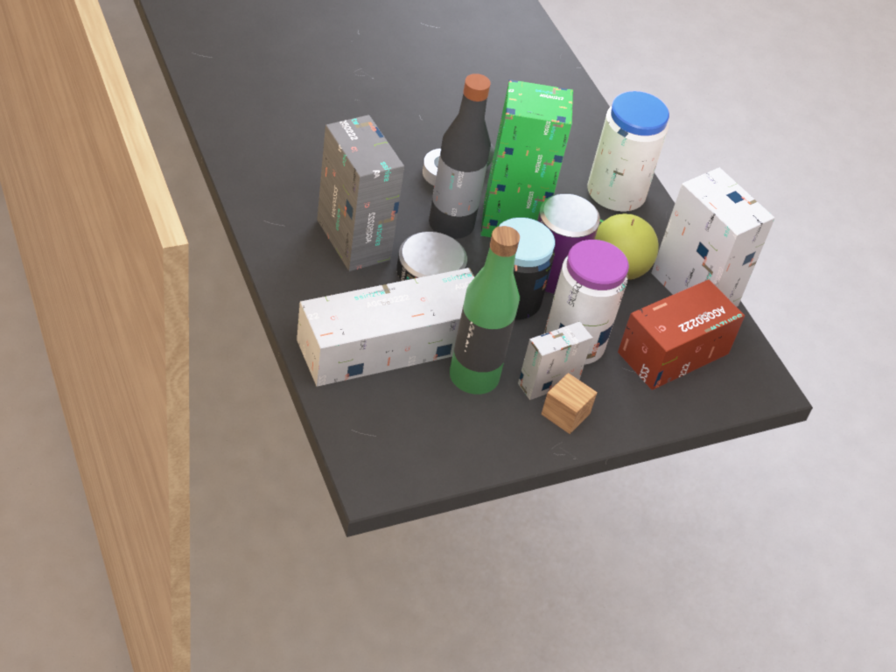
Operator: Compare the box seen at (527, 152) with the spot at (762, 278): which one is closer to the camera?
Robot: the box seen at (527, 152)
Operator: Estimate the distance from the camera to the jar seen at (628, 150). [feet]
Robot: 6 feet
Operator: Tell me which of the spot at (27, 271) and the spot at (614, 208) sits nearer to the lens.
Robot: the spot at (614, 208)
Operator: Relative to the camera, is the spot at (661, 81) nearer than the spot at (496, 360)?
Robot: no
Operator: Less than 9 feet from the camera: is that where the can seen at (430, 255) is?
Robot: yes
Operator: What's farther from the viewpoint: the spot at (510, 194) or the spot at (619, 20)?
Robot: the spot at (619, 20)
